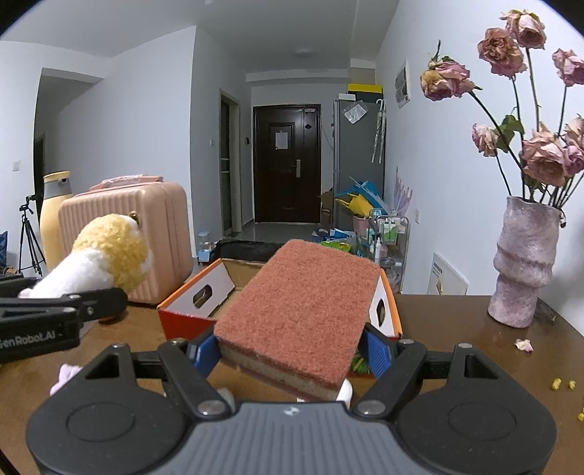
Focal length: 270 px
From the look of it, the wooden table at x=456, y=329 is 41 cm from the camera.
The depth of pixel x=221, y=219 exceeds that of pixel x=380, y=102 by 106 cm.
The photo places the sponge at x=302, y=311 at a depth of 13 cm.
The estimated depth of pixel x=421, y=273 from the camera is 157 cm.
